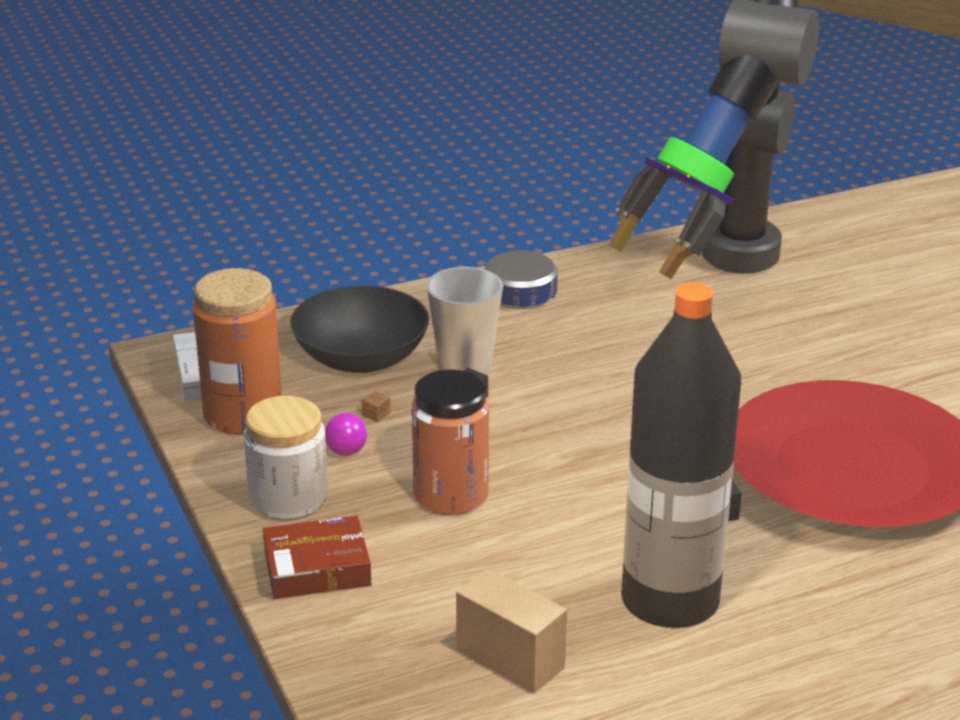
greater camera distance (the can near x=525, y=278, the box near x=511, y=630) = the can
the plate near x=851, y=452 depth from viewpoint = 172 cm
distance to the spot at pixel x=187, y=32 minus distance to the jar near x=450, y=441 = 303 cm
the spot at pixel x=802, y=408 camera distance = 177 cm
